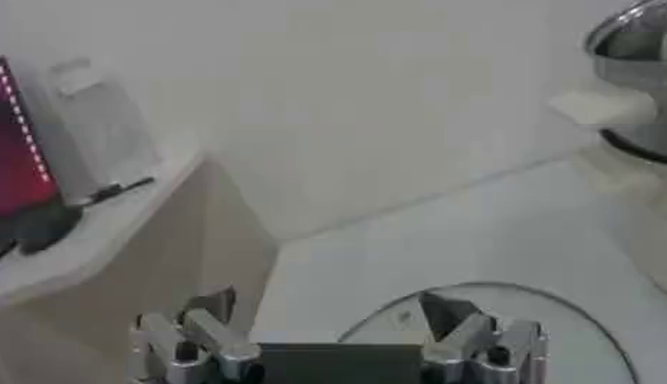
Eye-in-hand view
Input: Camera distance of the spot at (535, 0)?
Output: 63.8 centimetres from the camera.
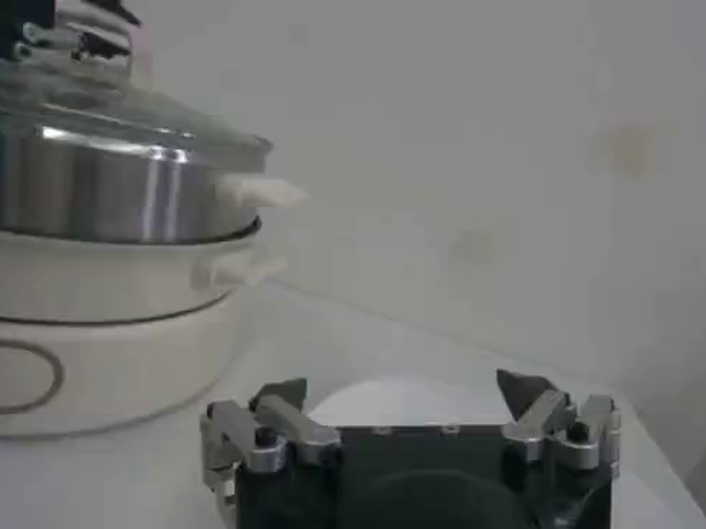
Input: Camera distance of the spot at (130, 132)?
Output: 28.8 centimetres from the camera.
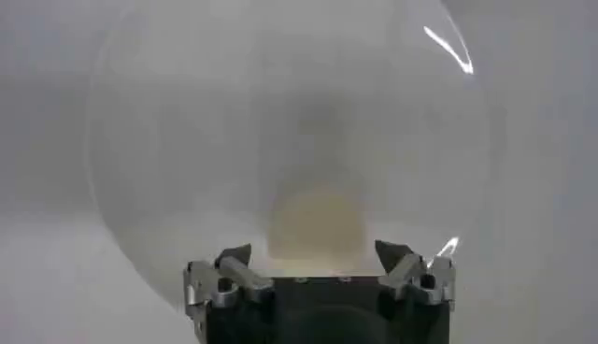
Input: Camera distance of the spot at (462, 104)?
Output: 26.1 centimetres from the camera.
